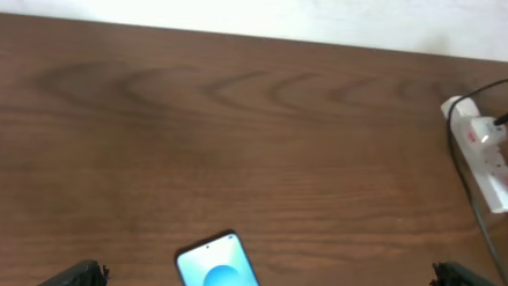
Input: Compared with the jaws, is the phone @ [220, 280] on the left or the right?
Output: Left, judging by the image.
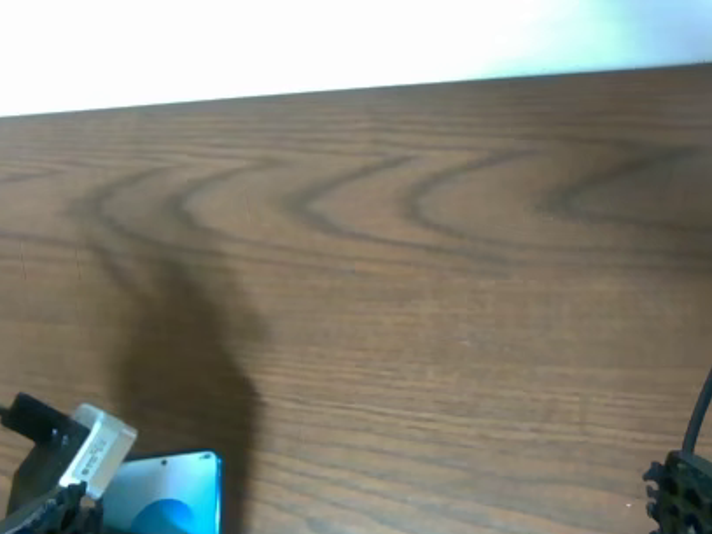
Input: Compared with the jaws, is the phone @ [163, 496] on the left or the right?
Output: Left, judging by the image.
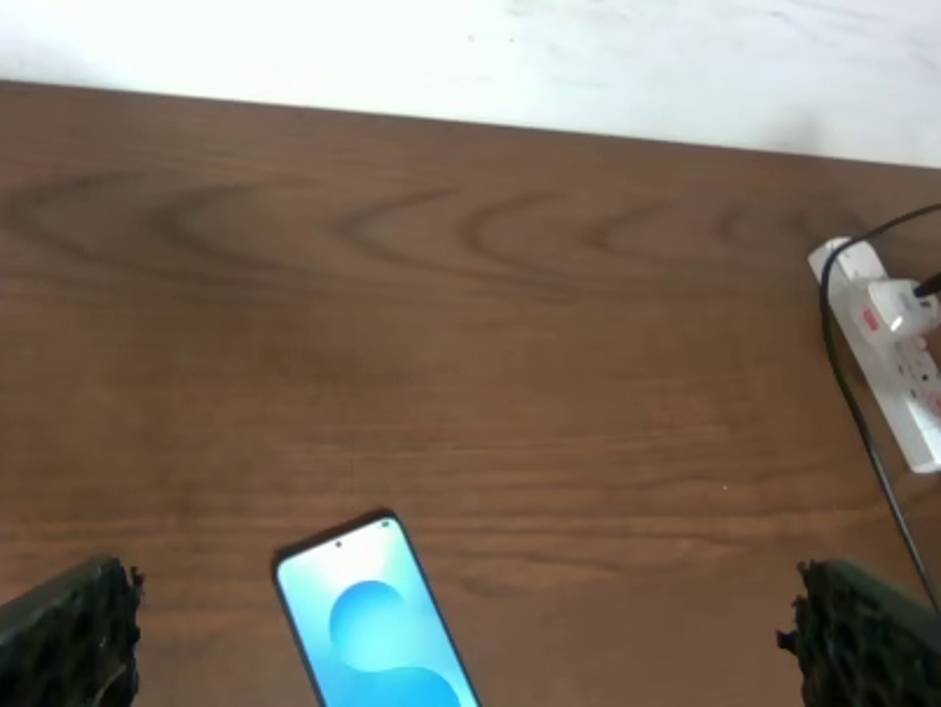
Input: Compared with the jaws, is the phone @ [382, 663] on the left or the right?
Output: Left, judging by the image.
